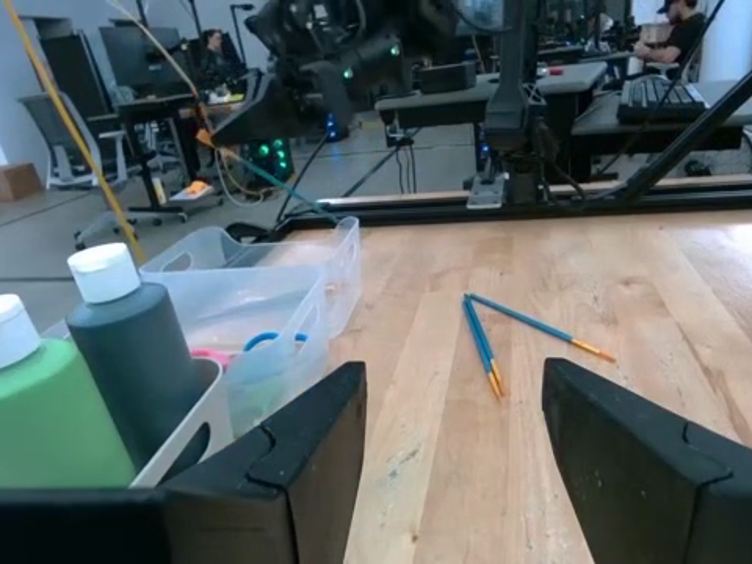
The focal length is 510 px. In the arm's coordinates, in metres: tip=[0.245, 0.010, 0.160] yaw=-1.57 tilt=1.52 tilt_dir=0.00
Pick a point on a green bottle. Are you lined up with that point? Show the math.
Green bottle: at (21, 401)
Where the gripper would land if lowered straight down: below the image
Error right in the image ≈ -0.162 m
Error up in the image ≈ 0.068 m
Image right, in the arm's axes = (cos(yaw), sin(yaw)) = (cos(-1.57), sin(-1.57)) = (0.001, -1.000)
Image up, in the arm's axes = (-sin(yaw), cos(yaw)) = (1.000, 0.001)
Move = error right × image right + error up × image up = -0.162 × (0.001, -1.000) + 0.068 × (1.000, 0.001) = (0.068, 0.162) m
Goal = tip + move = (0.245, 0.010) + (0.068, 0.162) = (0.313, 0.172) m
Distance to move = √(0.068² + 0.162²) = 0.176 m
Lined up (within 0.02 m)? 0.176 ≥ 0.02, so no
